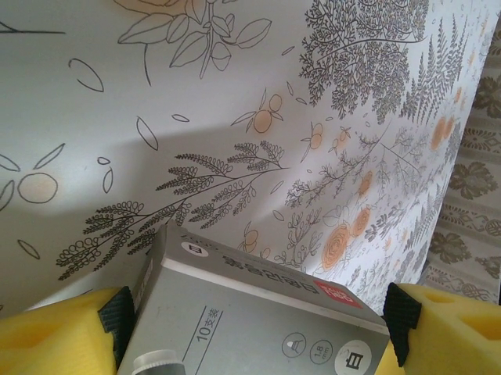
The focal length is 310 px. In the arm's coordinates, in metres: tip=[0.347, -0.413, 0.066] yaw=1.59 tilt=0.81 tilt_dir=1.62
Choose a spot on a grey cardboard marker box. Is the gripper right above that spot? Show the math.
Grey cardboard marker box: pixel (236, 313)
Where the gripper would land: (259, 299)
Gap right in the image: about -0.007 m
Gap up in the image: about -0.003 m
Image right, in the arm's axes = (cos(yaw), sin(yaw)) = (cos(1.59), sin(1.59)) = (-0.019, 1.000)
Image up, in the arm's axes = (-sin(yaw), cos(yaw)) = (-1.000, -0.019)
Move = gap right * image right + gap up * image up = -0.007 * (-0.019, 1.000) + (-0.003) * (-1.000, -0.019) = (0.003, -0.007) m
Goal = tip + move = (0.347, -0.413) + (0.003, -0.007) = (0.350, -0.420) m
Length of the move = sqrt(0.003^2 + (-0.007)^2) = 0.008 m
Lined up (within 0.02 m)? 0.008 < 0.02, so yes
